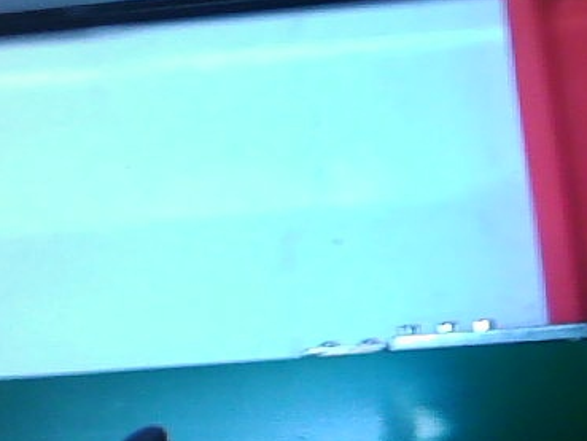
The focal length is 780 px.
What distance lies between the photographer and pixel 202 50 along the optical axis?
0.401 metres

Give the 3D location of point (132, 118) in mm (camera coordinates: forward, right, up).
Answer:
(400, -78, 50)

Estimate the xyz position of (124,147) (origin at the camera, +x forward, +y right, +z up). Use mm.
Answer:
(397, -81, 35)

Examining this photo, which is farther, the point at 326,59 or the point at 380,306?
the point at 326,59

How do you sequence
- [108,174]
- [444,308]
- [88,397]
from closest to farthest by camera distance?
[88,397] < [444,308] < [108,174]

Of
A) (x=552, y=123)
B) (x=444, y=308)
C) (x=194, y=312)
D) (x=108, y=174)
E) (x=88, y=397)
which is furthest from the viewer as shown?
(x=108, y=174)

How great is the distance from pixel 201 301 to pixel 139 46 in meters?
0.134

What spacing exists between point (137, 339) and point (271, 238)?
78 mm

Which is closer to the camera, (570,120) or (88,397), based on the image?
(88,397)

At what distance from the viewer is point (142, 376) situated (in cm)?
29.5

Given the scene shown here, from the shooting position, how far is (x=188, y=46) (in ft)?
1.323

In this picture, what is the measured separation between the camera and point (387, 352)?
0.911ft

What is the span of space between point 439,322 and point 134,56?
202mm

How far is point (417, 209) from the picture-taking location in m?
0.359

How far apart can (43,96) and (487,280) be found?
239 mm

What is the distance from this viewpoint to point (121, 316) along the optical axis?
37.6cm

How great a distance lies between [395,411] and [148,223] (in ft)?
0.546

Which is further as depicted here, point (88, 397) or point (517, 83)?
point (517, 83)

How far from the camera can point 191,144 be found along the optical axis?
0.390 meters

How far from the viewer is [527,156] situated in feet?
1.059

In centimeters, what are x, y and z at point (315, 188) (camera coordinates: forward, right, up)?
(37.2, 1.1, 1.5)

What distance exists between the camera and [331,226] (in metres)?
0.366

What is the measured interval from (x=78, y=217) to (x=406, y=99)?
0.167 metres
